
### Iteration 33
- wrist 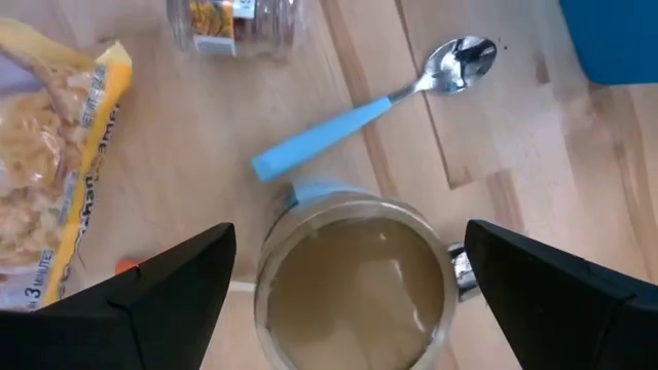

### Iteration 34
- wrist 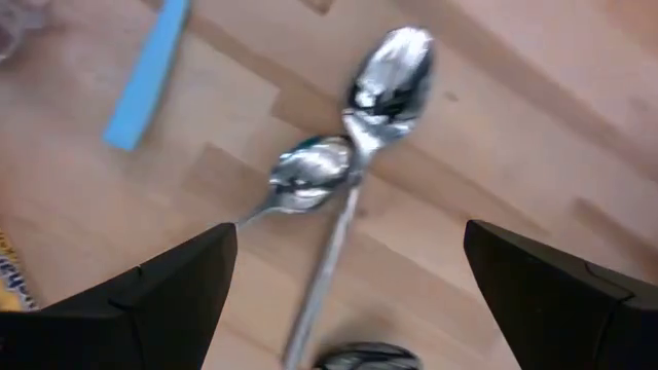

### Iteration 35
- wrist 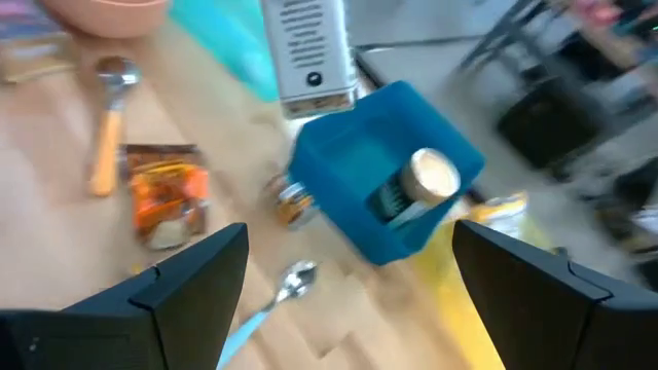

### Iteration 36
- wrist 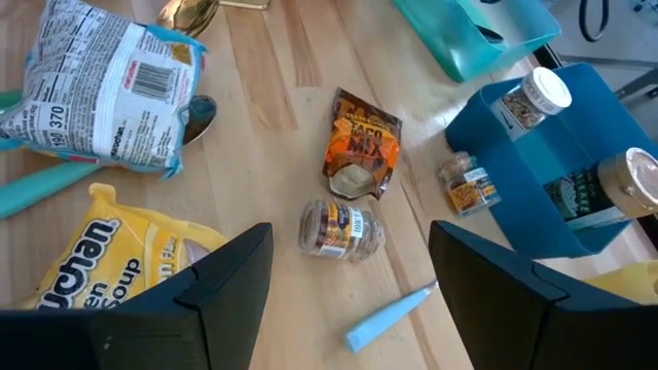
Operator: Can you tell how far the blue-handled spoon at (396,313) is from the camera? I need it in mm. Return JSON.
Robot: {"answer_mm": 262}
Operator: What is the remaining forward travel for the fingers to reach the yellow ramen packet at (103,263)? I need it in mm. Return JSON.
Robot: {"answer_mm": 53}
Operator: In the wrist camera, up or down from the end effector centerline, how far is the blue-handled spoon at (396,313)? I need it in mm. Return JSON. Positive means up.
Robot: {"up_mm": -133}
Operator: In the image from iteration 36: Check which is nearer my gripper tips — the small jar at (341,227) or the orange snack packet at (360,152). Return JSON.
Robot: {"answer": "small jar"}
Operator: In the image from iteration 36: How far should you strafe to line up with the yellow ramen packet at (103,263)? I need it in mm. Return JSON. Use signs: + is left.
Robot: {"left_mm": 129}
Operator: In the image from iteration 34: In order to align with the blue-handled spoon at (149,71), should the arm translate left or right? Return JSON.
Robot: {"answer": "left"}
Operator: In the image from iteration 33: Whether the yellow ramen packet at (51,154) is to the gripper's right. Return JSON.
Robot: {"answer": false}
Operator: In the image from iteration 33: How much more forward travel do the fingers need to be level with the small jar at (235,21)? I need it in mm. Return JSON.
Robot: {"answer_mm": 70}
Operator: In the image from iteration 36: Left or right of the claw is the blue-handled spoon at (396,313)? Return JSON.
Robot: {"answer": "right"}
